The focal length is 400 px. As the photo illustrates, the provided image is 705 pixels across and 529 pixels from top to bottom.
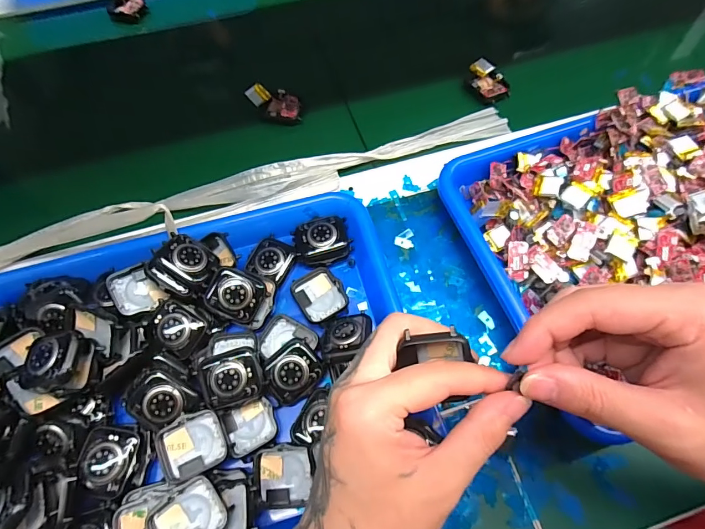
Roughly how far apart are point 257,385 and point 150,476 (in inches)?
3.70

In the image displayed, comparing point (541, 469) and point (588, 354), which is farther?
point (541, 469)

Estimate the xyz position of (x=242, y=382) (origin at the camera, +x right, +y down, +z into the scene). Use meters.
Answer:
(-0.077, 0.083, 0.279)

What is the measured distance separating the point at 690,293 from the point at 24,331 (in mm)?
394

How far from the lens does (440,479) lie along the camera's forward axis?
175 millimetres

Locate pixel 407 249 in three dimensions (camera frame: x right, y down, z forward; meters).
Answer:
(0.049, -0.013, 0.355)

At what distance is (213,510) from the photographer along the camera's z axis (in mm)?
253

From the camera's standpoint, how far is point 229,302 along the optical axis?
0.309 metres

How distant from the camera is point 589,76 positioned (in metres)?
1.318

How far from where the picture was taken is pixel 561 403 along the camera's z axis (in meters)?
0.178

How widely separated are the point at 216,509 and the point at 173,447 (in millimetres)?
50

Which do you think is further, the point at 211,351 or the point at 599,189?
the point at 599,189

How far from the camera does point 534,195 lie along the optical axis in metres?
0.346

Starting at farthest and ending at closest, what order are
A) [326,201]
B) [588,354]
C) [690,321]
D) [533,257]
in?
1. [326,201]
2. [533,257]
3. [588,354]
4. [690,321]

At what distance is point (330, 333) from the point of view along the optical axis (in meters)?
0.304

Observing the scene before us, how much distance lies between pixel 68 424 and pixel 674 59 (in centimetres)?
141.1

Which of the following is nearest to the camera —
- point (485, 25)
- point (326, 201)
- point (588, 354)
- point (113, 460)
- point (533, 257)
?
point (588, 354)

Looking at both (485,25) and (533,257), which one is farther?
(485,25)

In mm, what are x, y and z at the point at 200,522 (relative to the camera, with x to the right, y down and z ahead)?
(-96, 162, 251)

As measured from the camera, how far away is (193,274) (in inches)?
12.07

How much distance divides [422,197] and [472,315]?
0.402ft

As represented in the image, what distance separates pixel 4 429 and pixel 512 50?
4.459 ft

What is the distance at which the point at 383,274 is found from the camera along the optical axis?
1.041 feet
